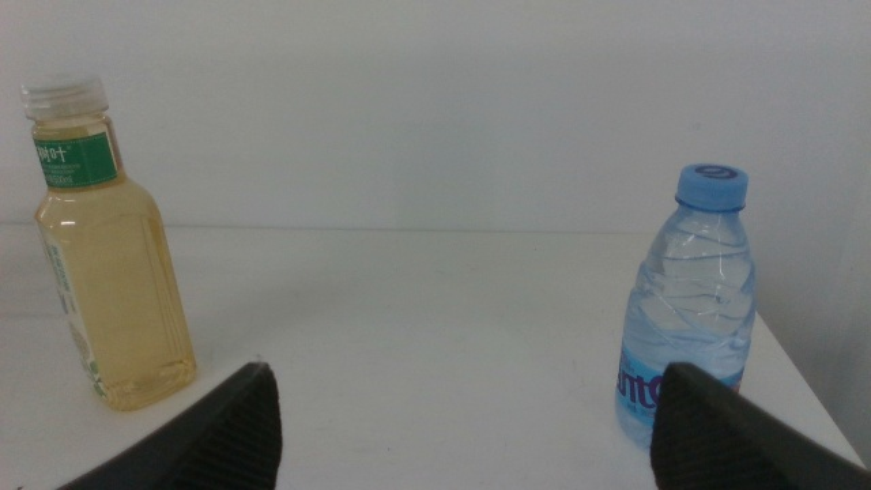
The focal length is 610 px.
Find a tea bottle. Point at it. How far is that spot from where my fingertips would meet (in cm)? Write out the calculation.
Where the fingertips would meet: pixel (469, 407), depth ≈ 11.9 cm
Tea bottle: pixel (110, 259), depth ≈ 35.4 cm
Forward = object depth − fingertip depth = 35.4 − 11.9 = 23.5 cm
Right of the fingertips ≈ -19.2 cm
Down from the fingertips ≈ -2.3 cm
Distance = √(forward² + right² + down²) = √(23.5² + (-19.2)² + (-2.3)²) = 30.4 cm
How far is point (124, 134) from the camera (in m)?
0.64
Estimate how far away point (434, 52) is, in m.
0.57
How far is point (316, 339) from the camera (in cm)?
46.3
